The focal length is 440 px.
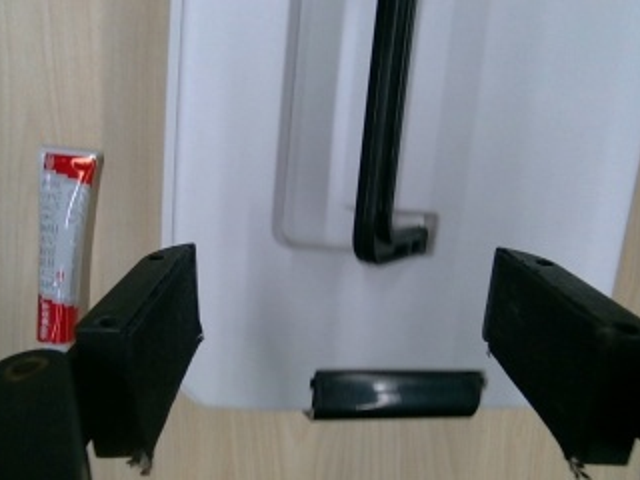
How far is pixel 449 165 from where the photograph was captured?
0.519 ft

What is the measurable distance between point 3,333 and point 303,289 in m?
0.230

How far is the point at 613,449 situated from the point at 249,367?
0.361ft

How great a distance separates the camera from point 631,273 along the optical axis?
36.2 cm

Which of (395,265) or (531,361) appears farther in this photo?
(395,265)

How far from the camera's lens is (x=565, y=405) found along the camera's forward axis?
0.077 metres

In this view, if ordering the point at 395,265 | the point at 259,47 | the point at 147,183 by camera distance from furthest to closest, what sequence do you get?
the point at 147,183 > the point at 395,265 > the point at 259,47

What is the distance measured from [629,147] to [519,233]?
5.2 centimetres

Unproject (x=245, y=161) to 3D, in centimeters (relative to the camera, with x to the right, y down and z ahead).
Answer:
(-2.5, -2.6, 14.1)

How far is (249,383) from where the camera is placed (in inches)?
6.11

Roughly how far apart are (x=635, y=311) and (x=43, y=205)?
449mm

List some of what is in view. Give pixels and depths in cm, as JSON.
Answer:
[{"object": "slim black folding handle", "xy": [383, 129], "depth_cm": 13.7}]

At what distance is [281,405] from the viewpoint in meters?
0.159

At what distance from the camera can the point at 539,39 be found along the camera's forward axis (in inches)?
6.20

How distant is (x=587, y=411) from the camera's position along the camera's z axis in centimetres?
7.2

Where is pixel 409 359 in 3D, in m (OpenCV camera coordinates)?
(0.034, 0.045, 0.167)

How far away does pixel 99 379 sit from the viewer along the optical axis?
0.214ft
